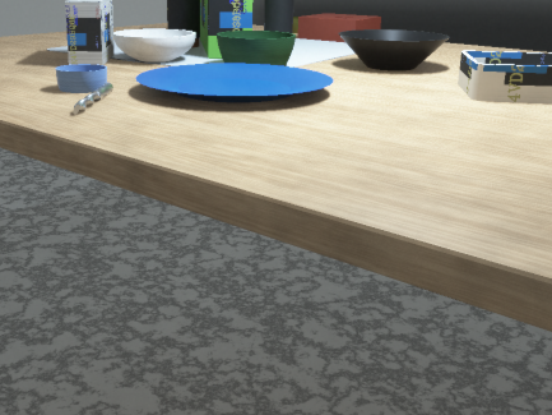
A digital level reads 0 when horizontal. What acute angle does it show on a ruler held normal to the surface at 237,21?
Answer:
Roughly 0 degrees.
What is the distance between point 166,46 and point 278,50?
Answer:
Roughly 0.162 m.
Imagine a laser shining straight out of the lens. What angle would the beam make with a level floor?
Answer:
Roughly 20 degrees.
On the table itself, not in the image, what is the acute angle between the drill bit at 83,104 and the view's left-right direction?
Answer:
Roughly 88 degrees.
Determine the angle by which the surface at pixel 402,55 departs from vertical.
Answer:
Roughly 44 degrees.
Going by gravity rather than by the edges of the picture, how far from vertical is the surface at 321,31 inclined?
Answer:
Roughly 0 degrees.
